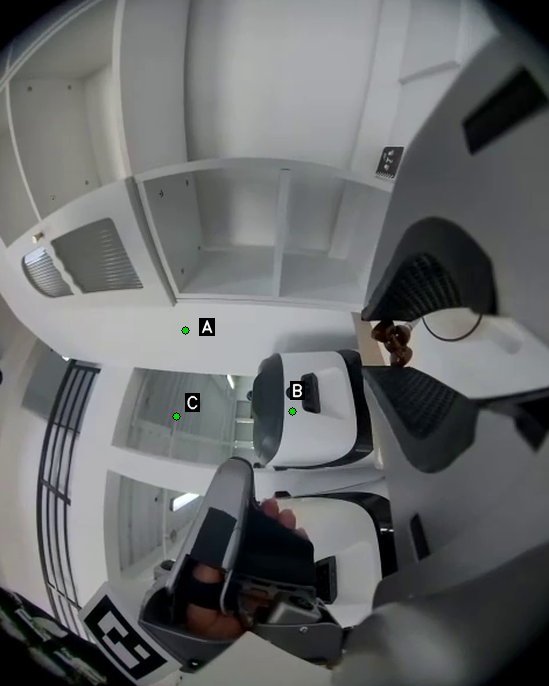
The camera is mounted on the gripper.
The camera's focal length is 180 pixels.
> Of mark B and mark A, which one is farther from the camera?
Farther: mark A
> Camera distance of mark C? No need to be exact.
Somewhere near 244 centimetres.
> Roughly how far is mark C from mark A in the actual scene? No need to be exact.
That's roughly 220 centimetres.
